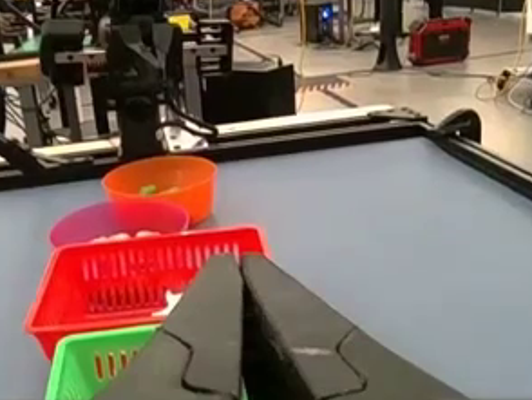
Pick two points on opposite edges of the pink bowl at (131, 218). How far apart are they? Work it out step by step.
Real span ≈ 11.6 cm
Edge pixels: (53, 228), (186, 213)
Span in pixels = √((186 − 53)² + (228 − 213)²) = 134 px
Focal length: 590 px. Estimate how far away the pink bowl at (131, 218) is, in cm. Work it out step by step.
Distance = focal length × real span / span in pixels = 590 × 11.6 / 134 = 51.1 cm
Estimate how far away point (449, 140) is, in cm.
70.5
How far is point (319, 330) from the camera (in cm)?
7.4
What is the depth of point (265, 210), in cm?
59.4
